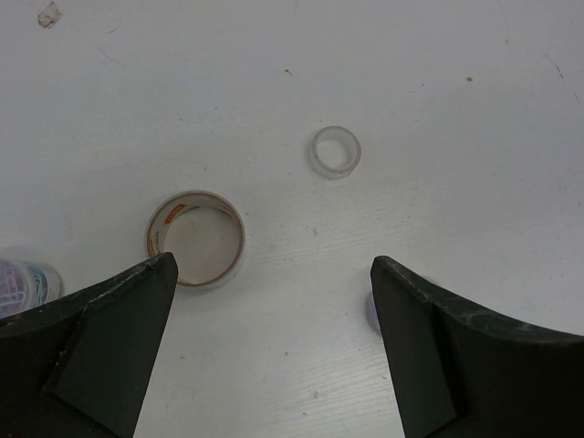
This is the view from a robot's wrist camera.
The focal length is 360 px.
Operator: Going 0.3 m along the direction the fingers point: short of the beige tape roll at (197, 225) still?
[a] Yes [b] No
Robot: b
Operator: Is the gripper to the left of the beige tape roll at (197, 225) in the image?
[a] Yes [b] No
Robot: b
